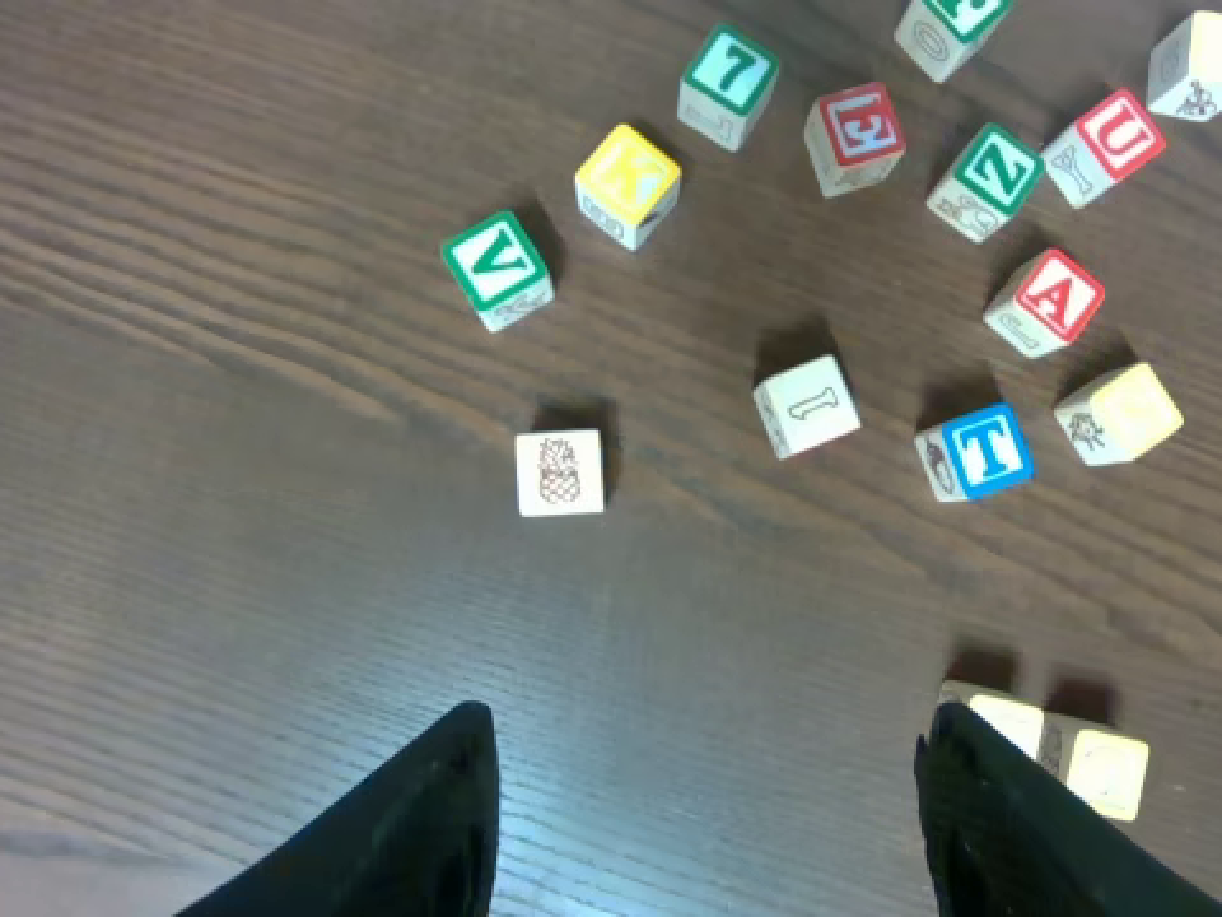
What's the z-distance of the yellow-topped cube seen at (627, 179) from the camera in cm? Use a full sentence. The picture puts the yellow-topped cube seen at (627, 179) at a depth of 31.2 cm.
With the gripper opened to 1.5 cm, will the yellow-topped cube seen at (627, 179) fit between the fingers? nope
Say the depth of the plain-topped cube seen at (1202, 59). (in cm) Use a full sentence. The z-distance from the camera to the plain-topped cube seen at (1202, 59) is 33.9 cm.
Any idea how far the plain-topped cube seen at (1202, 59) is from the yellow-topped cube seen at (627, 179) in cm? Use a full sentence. Taking depth into account, the plain-topped cube seen at (1202, 59) and the yellow-topped cube seen at (627, 179) are 24.5 cm apart.
